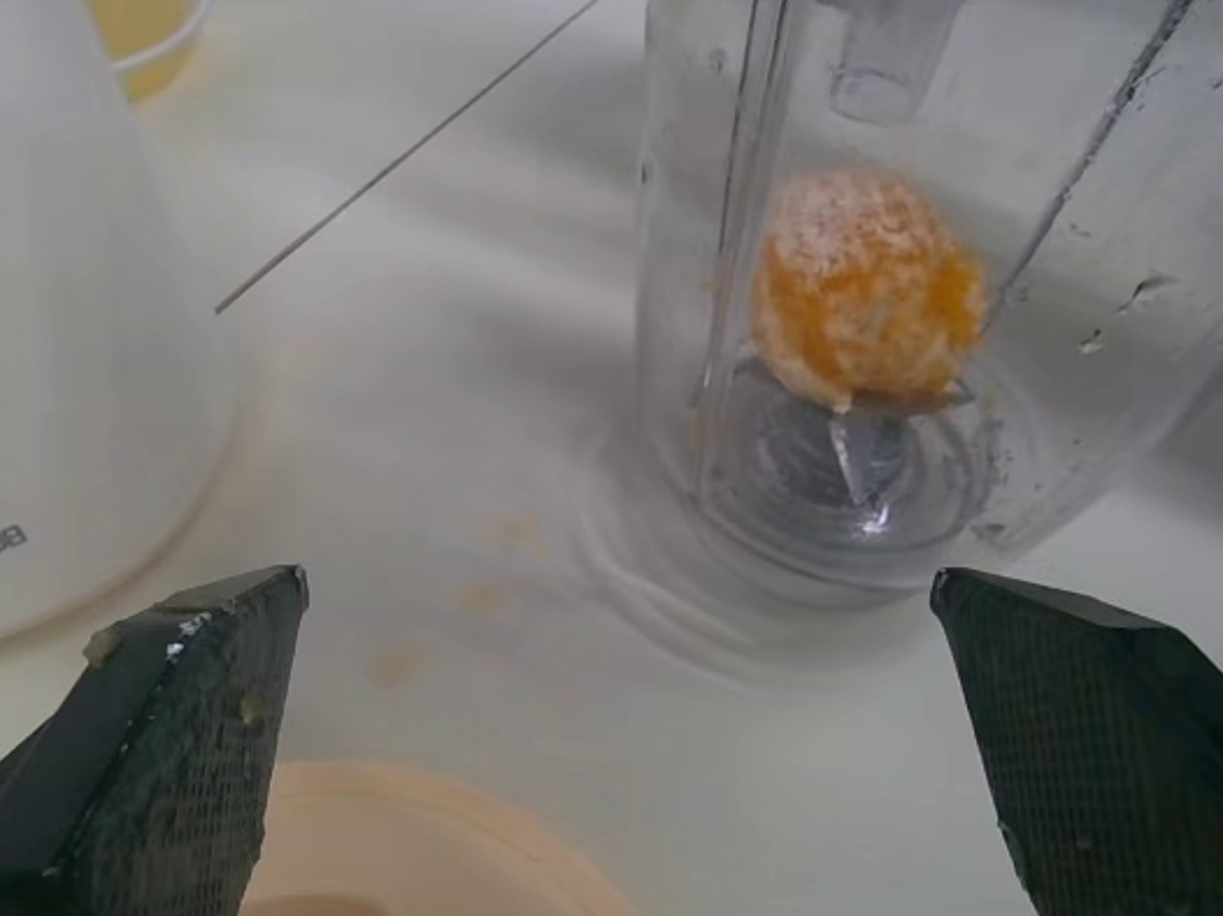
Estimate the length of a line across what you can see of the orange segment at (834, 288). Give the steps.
Real size ≈ 4.9 cm
Edge pixels: (754, 288), (984, 288)
Apparent size = 984 - 754 = 230 px
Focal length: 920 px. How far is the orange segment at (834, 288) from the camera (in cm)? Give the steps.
Depth = focal length × real size / apparent size = 920 × 4.9 / 230 = 19.6 cm
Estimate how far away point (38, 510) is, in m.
0.19
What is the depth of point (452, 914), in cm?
14.8
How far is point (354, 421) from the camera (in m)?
0.26
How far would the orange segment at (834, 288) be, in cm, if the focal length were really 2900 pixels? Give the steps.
Depth = focal length × real size / apparent size = 2900 × 4.9 / 230 = 61.8 cm
